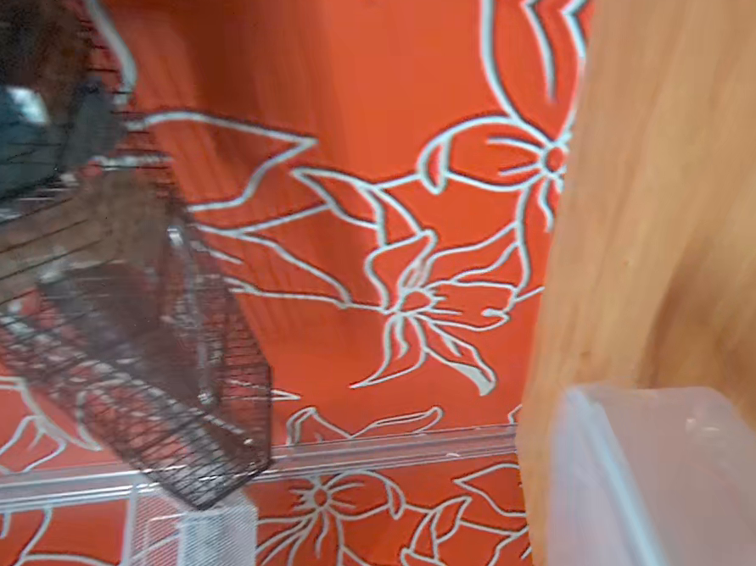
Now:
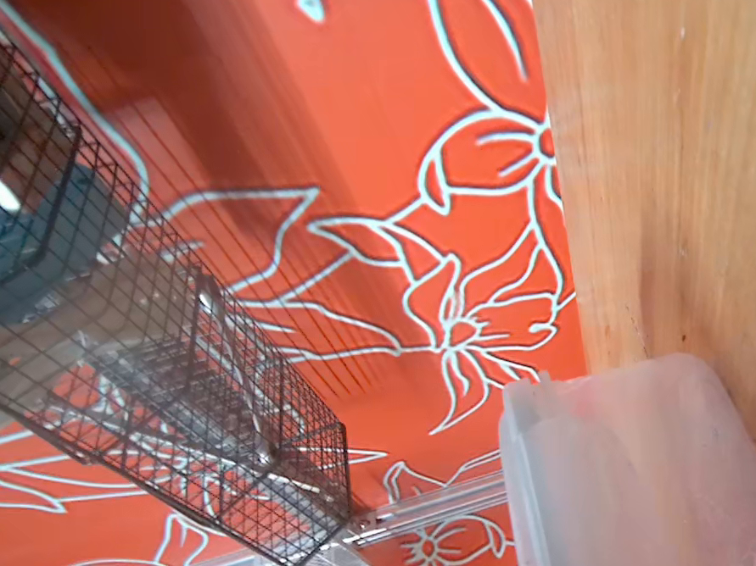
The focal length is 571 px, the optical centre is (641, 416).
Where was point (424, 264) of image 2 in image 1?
[399, 232]
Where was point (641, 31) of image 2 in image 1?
[742, 212]
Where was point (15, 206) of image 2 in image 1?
[42, 122]
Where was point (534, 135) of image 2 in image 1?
[543, 149]
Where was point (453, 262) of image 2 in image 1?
[429, 237]
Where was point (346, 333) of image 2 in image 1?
[297, 277]
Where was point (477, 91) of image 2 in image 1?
[502, 99]
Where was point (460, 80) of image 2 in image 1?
[489, 84]
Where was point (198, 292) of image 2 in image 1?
[171, 218]
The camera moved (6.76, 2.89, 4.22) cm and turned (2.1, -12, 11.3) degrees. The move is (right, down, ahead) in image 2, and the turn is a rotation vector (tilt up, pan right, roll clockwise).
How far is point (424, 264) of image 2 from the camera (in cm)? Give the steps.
Match in image 1: (399, 232)
Lens distortion: small, but non-square pixels can throw off triangulation
Depth by eye ≈ 52.9 cm
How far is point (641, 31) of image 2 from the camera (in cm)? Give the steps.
Match in image 1: (742, 212)
Lens distortion: small, but non-square pixels can throw off triangulation
Depth by eye ≈ 16.4 cm
